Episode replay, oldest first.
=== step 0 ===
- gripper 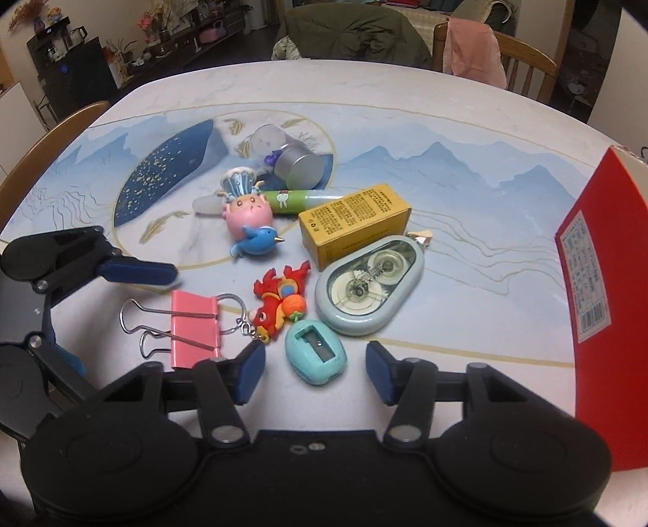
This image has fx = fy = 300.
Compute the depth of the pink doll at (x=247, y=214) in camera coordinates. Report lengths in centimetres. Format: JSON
{"value_cm": 20.3}

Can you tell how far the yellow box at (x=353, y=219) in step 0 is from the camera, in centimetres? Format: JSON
{"value_cm": 19.5}

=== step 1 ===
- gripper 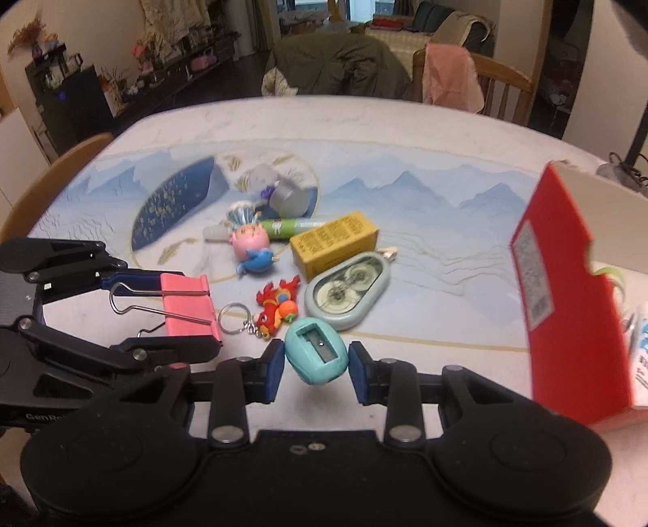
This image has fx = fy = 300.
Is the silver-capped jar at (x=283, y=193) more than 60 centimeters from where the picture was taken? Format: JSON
{"value": false}

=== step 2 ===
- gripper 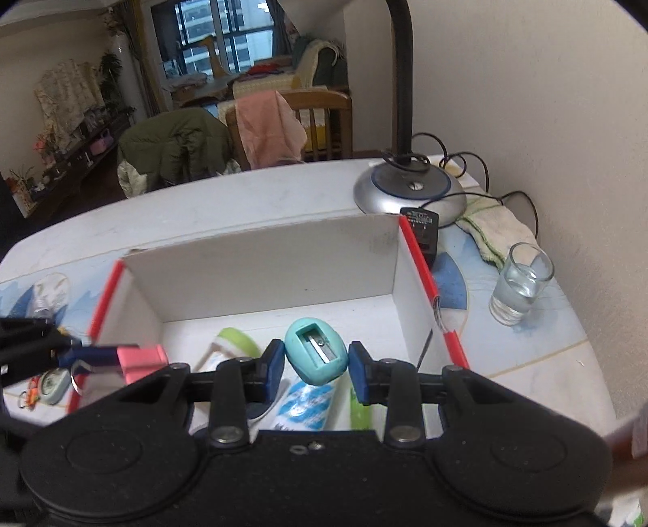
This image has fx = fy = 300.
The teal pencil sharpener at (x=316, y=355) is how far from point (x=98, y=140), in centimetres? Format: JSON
{"value_cm": 422.2}

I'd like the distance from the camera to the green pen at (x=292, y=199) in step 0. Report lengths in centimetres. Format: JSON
{"value_cm": 22.7}

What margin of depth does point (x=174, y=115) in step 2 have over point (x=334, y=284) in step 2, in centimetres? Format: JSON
{"value_cm": 72.5}

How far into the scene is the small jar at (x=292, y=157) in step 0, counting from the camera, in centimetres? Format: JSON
{"value_cm": 22.4}

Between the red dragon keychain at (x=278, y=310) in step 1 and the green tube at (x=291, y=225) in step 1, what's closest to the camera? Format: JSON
{"value": "red dragon keychain"}

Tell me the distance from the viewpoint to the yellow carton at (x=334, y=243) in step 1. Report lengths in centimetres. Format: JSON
{"value_cm": 25.3}

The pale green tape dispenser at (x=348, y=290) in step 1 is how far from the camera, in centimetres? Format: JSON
{"value_cm": 24.6}

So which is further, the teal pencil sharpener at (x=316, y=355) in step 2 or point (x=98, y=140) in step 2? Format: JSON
{"value": "point (x=98, y=140) in step 2"}

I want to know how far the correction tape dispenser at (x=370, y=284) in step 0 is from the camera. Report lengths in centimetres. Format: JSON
{"value_cm": 19.0}

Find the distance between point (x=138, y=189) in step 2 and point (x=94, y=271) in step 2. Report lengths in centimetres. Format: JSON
{"value_cm": 92.2}

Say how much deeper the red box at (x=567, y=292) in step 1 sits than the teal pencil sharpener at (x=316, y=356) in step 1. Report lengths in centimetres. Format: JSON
{"value_cm": 2.4}

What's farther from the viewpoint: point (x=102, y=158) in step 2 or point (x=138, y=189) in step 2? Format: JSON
{"value": "point (x=102, y=158) in step 2"}

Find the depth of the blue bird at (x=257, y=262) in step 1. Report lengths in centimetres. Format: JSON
{"value_cm": 26.3}

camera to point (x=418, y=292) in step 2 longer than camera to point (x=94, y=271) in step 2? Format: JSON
{"value": false}

